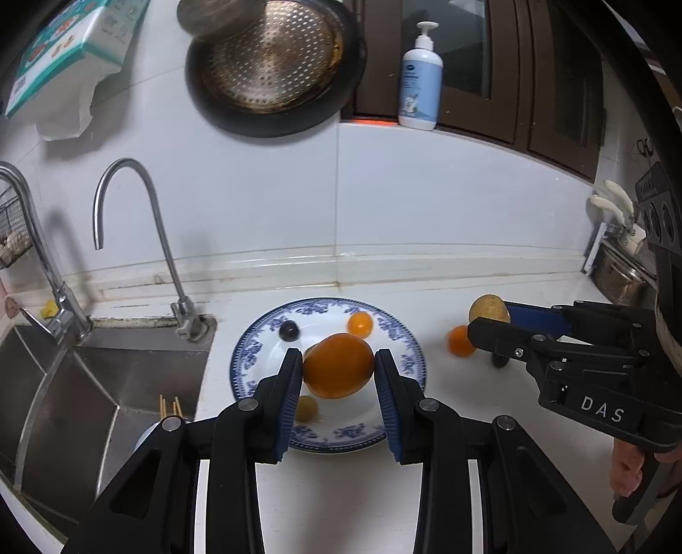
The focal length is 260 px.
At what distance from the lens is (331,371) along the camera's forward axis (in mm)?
105

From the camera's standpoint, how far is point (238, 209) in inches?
13.67

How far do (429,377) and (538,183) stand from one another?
0.436m

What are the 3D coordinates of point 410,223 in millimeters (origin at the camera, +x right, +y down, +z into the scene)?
(117, -105, 399)

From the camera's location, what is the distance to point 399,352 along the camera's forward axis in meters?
0.302

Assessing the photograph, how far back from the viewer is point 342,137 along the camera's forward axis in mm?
309

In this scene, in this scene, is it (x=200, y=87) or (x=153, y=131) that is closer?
(x=200, y=87)

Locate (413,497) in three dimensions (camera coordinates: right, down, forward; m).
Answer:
(0.066, 0.182, 0.168)

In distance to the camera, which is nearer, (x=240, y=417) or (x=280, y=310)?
(x=240, y=417)

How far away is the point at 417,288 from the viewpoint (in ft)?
1.406

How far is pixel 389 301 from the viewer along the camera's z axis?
1.307 feet

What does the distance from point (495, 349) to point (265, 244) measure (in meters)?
0.345

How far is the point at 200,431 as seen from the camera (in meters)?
0.064

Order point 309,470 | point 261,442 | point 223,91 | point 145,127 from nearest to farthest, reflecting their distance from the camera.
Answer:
point 261,442 → point 309,470 → point 223,91 → point 145,127

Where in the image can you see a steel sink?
(85, 384)

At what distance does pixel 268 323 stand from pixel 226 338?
63 millimetres

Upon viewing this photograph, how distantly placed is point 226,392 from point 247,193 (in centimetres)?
26.2

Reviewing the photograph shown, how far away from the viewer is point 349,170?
1.110ft
